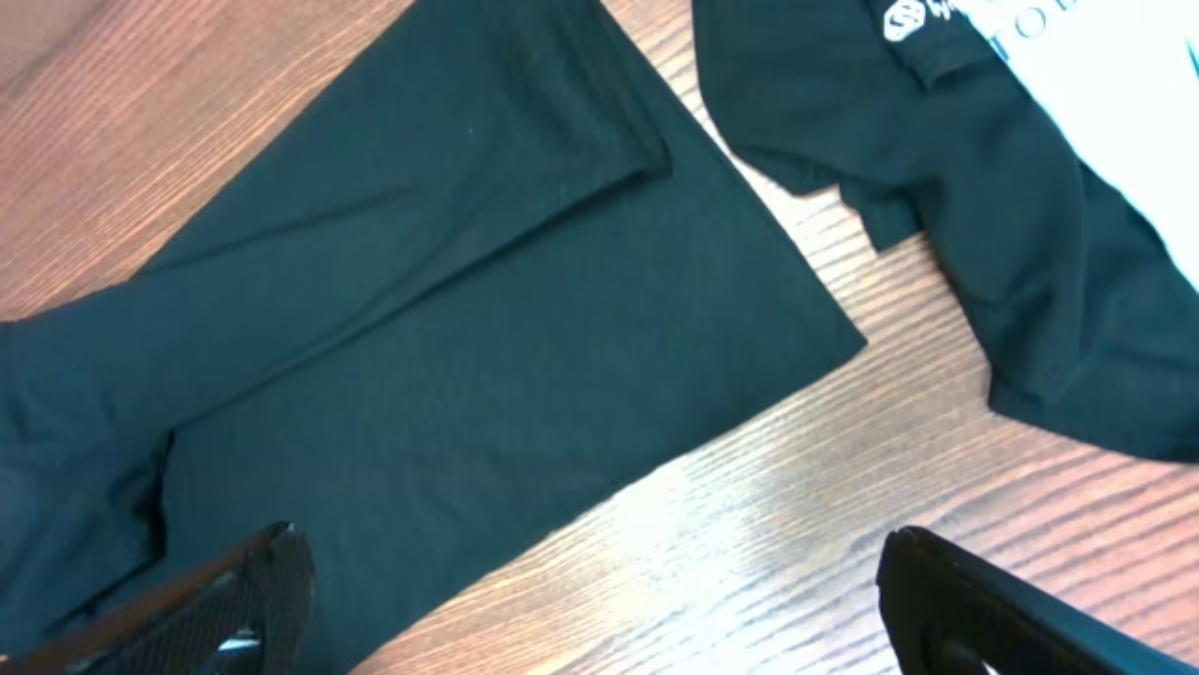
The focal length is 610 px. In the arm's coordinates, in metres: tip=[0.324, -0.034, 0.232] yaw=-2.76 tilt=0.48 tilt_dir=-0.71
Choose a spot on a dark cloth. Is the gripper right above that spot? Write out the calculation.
Dark cloth: pixel (489, 297)
Where the gripper would land: (697, 396)
Error right in the picture ≈ -0.122 m
Error up in the picture ≈ 0.055 m
Picture right, in the arm's axes = (cos(yaw), sin(yaw)) = (cos(-2.76), sin(-2.76)) = (-0.928, -0.372)
Picture up, in the arm's axes = (-sin(yaw), cos(yaw)) = (0.372, -0.928)
Move = error right × picture right + error up × picture up = -0.122 × (-0.928, -0.372) + 0.055 × (0.372, -0.928) = (0.134, -0.006) m
Goal = tip + move = (0.324, -0.034) + (0.134, -0.006) = (0.458, -0.040) m
Length of the move = √(0.134² + (-0.006)²) = 0.134 m
Lined up (within 0.02 m)? 0.134 ≥ 0.02, so no
